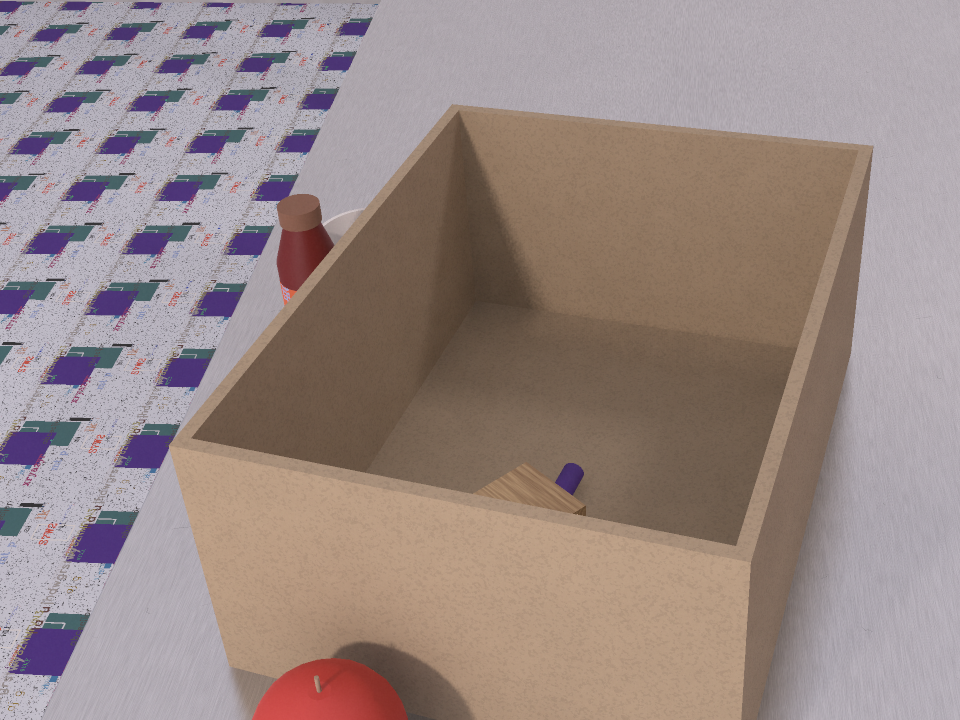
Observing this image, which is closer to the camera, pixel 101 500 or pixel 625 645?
pixel 625 645

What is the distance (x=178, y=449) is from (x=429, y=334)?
33.0 cm

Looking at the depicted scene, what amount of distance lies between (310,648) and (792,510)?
279 millimetres

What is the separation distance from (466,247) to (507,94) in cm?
39.2

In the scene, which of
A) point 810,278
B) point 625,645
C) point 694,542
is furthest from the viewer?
point 810,278

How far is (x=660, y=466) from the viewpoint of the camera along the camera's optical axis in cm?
90.9

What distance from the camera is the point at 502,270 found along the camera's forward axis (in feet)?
3.467

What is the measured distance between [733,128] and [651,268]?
34.4cm

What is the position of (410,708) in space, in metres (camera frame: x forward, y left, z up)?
(0.760, 0.039, -0.195)

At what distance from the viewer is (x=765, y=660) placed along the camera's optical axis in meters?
0.738

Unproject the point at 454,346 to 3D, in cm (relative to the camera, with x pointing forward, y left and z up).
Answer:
(103.6, 1.9, 1.0)

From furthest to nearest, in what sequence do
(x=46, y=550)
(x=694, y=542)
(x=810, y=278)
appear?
(x=46, y=550) → (x=810, y=278) → (x=694, y=542)

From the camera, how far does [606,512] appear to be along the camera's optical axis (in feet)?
2.877

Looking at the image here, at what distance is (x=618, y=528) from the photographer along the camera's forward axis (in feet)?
2.053

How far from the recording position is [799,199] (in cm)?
93.0

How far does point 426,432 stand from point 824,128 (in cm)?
55.5

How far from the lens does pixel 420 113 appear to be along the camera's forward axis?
1.368 metres

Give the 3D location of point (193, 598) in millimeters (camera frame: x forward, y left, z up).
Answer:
(847, 179, -149)

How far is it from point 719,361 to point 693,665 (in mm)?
378

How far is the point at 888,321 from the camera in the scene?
3.365ft

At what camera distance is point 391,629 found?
2.373ft

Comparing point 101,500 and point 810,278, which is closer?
point 810,278
